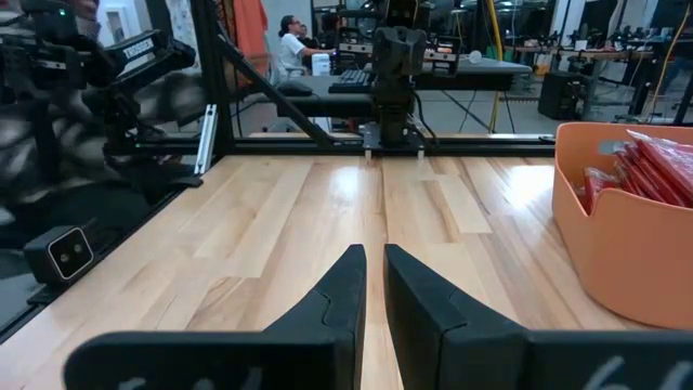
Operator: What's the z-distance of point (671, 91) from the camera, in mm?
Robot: 3243
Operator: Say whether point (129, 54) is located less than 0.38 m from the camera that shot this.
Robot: nope
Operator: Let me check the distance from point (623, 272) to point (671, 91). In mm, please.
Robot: 4218
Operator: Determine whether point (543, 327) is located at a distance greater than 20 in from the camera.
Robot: nope
